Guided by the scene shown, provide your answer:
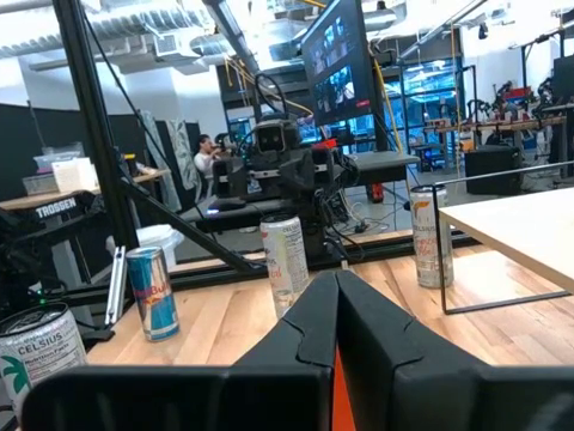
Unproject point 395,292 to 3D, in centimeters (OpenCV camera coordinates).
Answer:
(17.1, 12.1, 60.4)

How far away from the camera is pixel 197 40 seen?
15.768ft

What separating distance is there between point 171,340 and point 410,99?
4965 mm

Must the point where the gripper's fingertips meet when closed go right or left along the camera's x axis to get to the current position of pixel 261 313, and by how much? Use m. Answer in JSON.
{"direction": "left", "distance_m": 0.055}

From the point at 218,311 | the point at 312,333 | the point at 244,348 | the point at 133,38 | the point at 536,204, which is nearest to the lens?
the point at 312,333

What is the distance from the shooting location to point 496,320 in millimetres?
475

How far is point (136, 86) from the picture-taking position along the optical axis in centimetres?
487.3

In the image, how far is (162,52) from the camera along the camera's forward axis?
4.749 meters

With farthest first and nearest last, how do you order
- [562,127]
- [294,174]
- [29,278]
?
[562,127], [29,278], [294,174]

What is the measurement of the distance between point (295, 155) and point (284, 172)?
4.9 centimetres

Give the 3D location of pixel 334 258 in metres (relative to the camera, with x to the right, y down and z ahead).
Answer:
(0.095, 0.084, 0.770)

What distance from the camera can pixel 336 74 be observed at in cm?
135.7

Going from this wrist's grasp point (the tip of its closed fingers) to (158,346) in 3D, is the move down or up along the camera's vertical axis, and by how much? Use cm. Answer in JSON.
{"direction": "down", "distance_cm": 16.9}

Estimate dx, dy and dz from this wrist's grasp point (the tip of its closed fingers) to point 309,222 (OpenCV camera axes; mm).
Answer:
(29, -6, 643)

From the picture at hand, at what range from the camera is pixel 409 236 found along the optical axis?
0.834 meters

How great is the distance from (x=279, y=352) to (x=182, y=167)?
4.603 meters

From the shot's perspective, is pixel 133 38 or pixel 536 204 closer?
pixel 536 204

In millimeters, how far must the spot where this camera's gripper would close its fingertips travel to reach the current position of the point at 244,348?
445

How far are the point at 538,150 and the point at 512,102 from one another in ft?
2.198

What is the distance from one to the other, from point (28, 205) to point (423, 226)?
2068 mm

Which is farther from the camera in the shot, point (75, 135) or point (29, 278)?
point (75, 135)

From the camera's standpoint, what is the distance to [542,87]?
4.371 metres

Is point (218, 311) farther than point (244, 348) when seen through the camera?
Yes

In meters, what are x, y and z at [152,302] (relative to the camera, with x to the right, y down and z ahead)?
(-0.194, 0.125, 0.567)

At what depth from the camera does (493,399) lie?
1.40 inches

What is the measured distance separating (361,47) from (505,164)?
366.8cm

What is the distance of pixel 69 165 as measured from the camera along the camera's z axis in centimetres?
210.0
